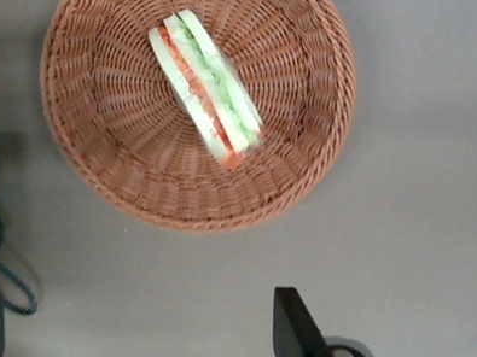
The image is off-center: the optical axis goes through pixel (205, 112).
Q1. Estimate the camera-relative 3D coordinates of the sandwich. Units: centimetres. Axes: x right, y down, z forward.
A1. (0.1, -2.5, 39.6)

